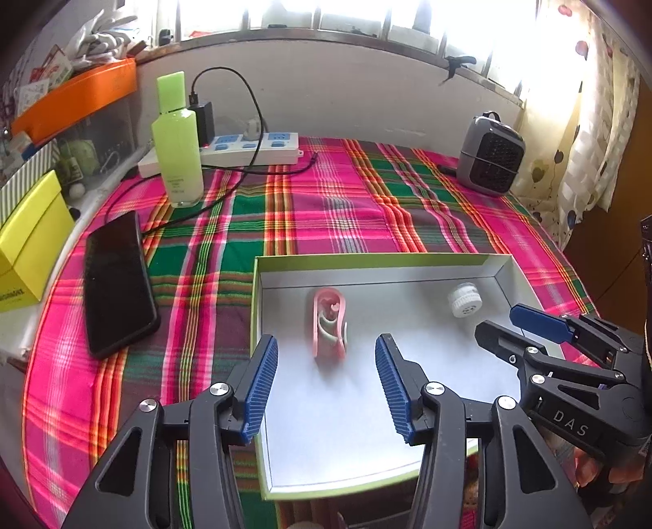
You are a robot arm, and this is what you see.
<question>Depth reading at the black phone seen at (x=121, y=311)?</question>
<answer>Its depth is about 0.151 meters.</answer>
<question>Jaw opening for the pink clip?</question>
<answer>I'd say 0.021 meters.</answer>
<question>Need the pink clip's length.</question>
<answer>I'd guess 0.045 meters.</answer>
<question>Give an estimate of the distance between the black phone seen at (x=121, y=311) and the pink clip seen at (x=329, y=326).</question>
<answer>0.168 meters</answer>
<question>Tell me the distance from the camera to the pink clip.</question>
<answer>About 0.163 meters.</answer>
